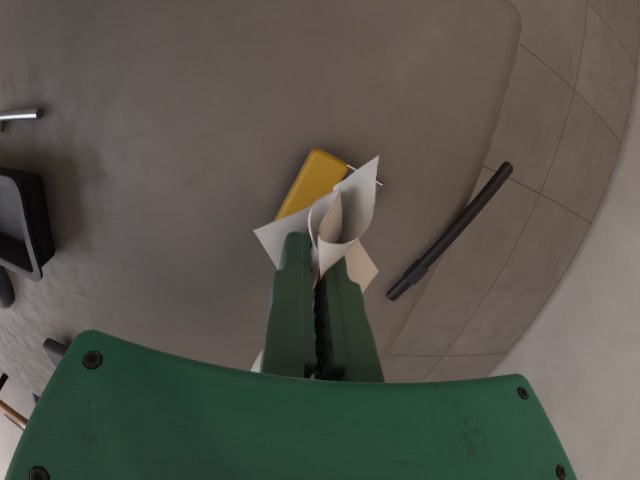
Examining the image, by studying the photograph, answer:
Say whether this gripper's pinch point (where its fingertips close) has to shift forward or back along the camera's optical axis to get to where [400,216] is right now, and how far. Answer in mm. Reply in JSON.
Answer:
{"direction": "forward", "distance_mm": 48}

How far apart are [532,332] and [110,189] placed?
216.9cm

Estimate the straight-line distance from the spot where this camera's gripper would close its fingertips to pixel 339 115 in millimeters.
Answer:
78

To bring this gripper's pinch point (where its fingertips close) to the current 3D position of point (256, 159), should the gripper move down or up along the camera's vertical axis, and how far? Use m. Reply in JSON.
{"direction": "up", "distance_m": 0.050}

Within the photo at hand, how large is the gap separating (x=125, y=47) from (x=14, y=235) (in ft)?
0.826

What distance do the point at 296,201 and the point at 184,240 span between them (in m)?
0.096

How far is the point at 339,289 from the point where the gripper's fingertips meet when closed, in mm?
58

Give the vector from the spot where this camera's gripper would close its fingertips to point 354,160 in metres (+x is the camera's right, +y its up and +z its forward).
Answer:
(0.028, 0.050, 0.026)

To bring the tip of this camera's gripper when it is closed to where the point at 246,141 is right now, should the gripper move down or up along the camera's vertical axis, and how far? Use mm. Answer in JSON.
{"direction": "up", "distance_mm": 60}

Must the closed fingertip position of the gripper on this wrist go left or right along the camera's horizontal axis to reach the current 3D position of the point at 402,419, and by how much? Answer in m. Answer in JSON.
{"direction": "right", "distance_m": 0.021}

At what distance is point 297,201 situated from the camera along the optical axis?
0.546ft

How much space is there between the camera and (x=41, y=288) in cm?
21.1

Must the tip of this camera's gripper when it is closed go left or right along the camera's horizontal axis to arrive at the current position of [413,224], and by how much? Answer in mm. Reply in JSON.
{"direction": "right", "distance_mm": 75}

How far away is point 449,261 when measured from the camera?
114.3 cm

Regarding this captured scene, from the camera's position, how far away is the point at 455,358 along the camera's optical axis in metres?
1.537

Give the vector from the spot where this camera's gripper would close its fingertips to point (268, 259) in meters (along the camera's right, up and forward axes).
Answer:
(-0.033, -0.016, 0.059)

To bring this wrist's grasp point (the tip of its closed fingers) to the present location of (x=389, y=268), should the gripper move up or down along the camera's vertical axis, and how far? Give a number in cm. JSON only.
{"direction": "down", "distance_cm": 2.5}

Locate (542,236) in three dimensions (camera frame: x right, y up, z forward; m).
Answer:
(1.161, 0.018, 1.115)

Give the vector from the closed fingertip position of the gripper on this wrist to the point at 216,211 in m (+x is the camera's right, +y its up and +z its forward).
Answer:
(-0.067, 0.018, 0.038)

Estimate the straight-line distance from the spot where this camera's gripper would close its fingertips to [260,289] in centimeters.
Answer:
9.4
